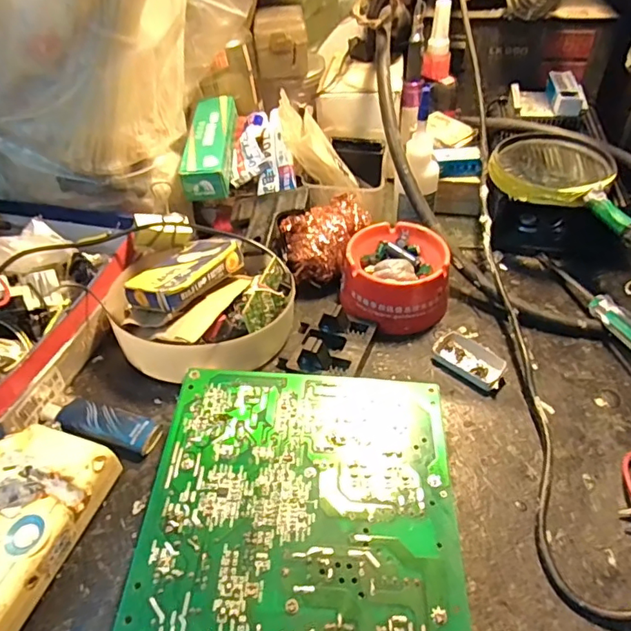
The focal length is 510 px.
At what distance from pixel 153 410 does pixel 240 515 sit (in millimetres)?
121

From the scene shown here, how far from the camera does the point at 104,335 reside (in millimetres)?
393

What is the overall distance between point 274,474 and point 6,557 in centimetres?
13.6

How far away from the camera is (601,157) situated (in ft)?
1.422

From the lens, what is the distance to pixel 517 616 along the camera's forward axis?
0.845 feet

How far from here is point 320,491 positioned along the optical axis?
0.269 metres

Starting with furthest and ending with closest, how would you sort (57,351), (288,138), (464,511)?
1. (288,138)
2. (57,351)
3. (464,511)

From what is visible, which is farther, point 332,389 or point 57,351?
point 57,351

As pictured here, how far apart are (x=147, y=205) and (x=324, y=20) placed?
0.338 metres

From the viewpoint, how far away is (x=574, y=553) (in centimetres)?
27.8

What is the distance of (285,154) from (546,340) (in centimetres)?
26.1

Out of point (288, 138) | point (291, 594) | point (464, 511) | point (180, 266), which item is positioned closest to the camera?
point (291, 594)

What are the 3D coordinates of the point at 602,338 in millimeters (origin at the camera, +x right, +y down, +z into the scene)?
(215, 17, 385)

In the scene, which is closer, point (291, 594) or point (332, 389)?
point (291, 594)

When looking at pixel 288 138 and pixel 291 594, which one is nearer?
pixel 291 594

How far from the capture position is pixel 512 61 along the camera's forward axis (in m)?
0.539

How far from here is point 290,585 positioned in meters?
0.238

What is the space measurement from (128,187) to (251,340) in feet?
0.562

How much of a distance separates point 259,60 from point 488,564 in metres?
0.485

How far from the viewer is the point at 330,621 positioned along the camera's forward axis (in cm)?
22.8

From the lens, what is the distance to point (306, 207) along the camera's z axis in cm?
42.0

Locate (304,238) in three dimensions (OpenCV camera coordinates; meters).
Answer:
(-0.009, -0.063, 0.419)

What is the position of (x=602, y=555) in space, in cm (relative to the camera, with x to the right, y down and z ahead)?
(15.5, 12.9, 27.7)
